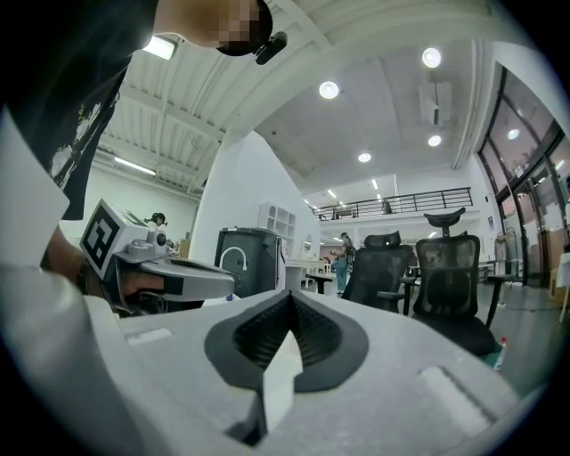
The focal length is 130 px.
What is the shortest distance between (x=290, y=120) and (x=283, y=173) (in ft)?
8.14

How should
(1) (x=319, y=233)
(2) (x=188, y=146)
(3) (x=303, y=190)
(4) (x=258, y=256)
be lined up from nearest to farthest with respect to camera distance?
1. (4) (x=258, y=256)
2. (2) (x=188, y=146)
3. (1) (x=319, y=233)
4. (3) (x=303, y=190)

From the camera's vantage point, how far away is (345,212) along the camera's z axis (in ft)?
21.79

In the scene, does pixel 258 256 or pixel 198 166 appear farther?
pixel 198 166

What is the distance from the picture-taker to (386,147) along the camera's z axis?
447.2cm

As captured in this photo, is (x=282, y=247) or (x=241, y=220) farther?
(x=241, y=220)

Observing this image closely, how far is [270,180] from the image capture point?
10.577ft

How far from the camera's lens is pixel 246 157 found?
2.69 m

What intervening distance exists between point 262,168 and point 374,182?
654.7cm

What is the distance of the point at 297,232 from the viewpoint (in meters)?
3.85

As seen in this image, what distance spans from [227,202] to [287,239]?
199.7 centimetres

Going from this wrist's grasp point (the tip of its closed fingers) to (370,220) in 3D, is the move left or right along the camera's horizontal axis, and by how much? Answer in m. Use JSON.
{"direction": "right", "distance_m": 3.452}

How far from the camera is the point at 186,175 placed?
2920mm

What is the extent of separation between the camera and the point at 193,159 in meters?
2.57

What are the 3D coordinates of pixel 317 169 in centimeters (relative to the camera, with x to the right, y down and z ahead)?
(167.7, -307.8, 717.3)

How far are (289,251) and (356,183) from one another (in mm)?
6031

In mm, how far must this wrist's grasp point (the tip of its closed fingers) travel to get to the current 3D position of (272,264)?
1315

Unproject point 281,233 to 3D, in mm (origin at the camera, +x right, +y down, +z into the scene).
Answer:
(-133, 218, 3154)

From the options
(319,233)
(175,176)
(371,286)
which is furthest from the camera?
(319,233)

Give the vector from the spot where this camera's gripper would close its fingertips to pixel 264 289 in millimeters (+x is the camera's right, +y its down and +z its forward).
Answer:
(-224, 592, 1137)

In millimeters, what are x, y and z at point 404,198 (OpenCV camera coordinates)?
(5101, -1147, 4744)

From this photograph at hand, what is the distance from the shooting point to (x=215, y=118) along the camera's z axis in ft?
5.21

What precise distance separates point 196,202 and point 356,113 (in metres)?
6.25

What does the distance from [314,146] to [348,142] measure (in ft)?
4.77

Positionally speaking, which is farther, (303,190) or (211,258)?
(303,190)

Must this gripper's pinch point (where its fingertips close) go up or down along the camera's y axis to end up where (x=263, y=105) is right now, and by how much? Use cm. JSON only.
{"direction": "up", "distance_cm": 138.0}

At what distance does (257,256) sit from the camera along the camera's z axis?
1.25m
